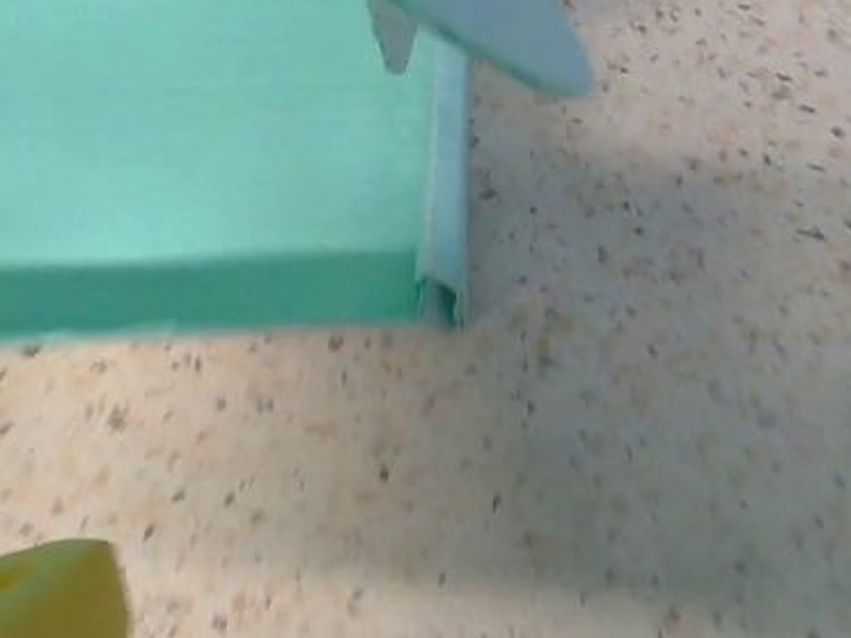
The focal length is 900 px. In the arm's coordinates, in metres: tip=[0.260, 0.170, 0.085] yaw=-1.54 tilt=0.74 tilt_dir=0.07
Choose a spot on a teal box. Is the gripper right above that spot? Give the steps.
Teal box: at (122, 24)
Spot straight below the gripper: (525, 553)
Offset right in the image ≈ -0.087 m
Offset up in the image ≈ 0.112 m
Image right, in the arm's axes = (cos(yaw), sin(yaw)) = (cos(-1.54), sin(-1.54)) = (0.031, -1.000)
Image up, in the arm's axes = (-sin(yaw), cos(yaw)) = (1.000, 0.031)
Move = offset right · image right + offset up · image up = -0.087 · (0.031, -1.000) + 0.112 · (1.000, 0.031) = (0.109, 0.090) m
New position = tip + move = (0.260, 0.170) + (0.109, 0.090) = (0.369, 0.260) m
Distance to move = √(0.109² + 0.090²) = 0.141 m
Lined up (within 0.02 m)? 0.141 ≥ 0.02, so no
